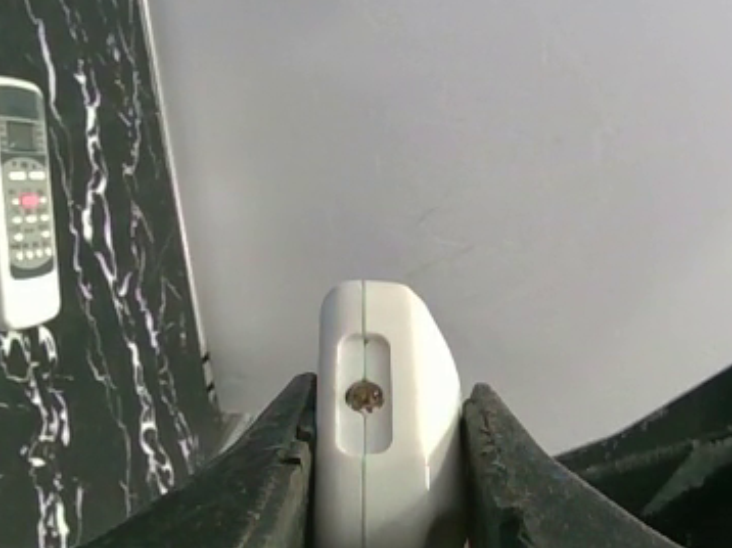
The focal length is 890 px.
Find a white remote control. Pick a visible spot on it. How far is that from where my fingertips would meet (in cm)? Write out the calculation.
Where the fingertips would meet: pixel (393, 388), depth ≈ 14.9 cm
White remote control: pixel (5, 101), depth ≈ 46.3 cm
Ahead = object depth - fingertip depth = 46.3 - 14.9 = 31.4 cm
Right of the fingertips ≈ -20.9 cm
Down from the fingertips ≈ -11.3 cm
Distance = sqrt(ahead^2 + right^2 + down^2) = sqrt(31.4^2 + (-20.9)^2 + (-11.3)^2) = 39.4 cm
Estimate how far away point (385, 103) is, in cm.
73.3
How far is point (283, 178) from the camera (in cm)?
76.9
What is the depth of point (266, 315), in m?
0.82
